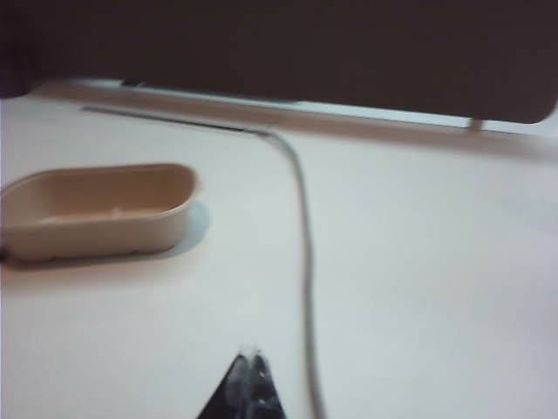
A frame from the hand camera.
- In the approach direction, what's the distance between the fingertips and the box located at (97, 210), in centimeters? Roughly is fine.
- 30 cm forward.
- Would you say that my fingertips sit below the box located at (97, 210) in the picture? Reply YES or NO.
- YES.
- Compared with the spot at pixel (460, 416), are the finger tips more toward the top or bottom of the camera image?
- Top.
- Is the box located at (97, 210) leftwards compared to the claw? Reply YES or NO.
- YES
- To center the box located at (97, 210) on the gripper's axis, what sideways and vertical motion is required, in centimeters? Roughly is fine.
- 20 cm left, 14 cm down.
